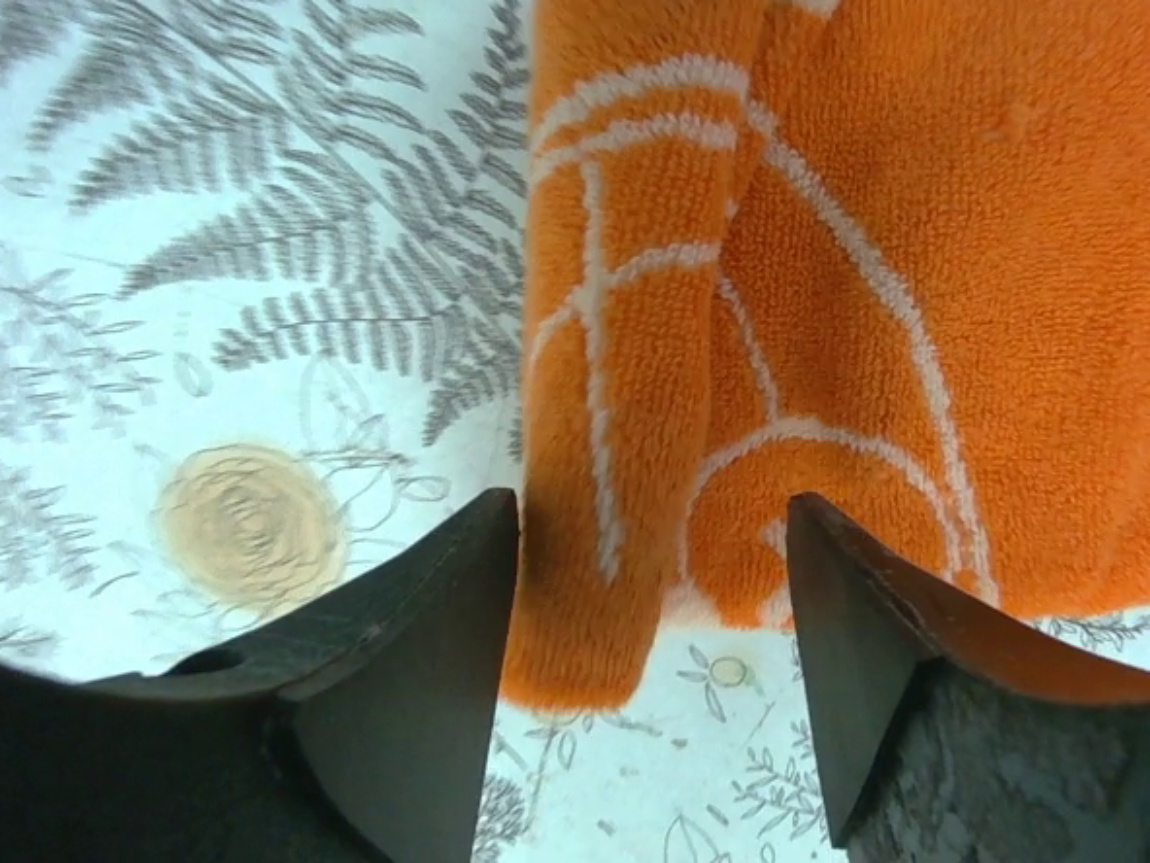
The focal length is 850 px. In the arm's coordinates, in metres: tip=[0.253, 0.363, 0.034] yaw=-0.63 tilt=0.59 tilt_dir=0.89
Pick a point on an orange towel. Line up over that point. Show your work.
Orange towel: pixel (999, 261)
Where the gripper would land: (649, 504)
Offset right in the picture ~ 0.063 m
Offset up in the picture ~ 0.041 m
Picture right, in the arm's axes = (cos(yaw), sin(yaw)) = (cos(-0.63), sin(-0.63)) = (0.808, -0.589)
Picture up, in the arm's axes = (-sin(yaw), cos(yaw)) = (0.589, 0.808)
Move = offset right * picture right + offset up * picture up = 0.063 * (0.808, -0.589) + 0.041 * (0.589, 0.808) = (0.075, -0.004) m
Target = tip + move = (0.253, 0.363) + (0.075, -0.004) = (0.328, 0.359) m
Distance to move = sqrt(0.075**2 + (-0.004)**2) = 0.075 m
Lined up to begin with (within 0.02 m)? 0.075 >= 0.02, so no
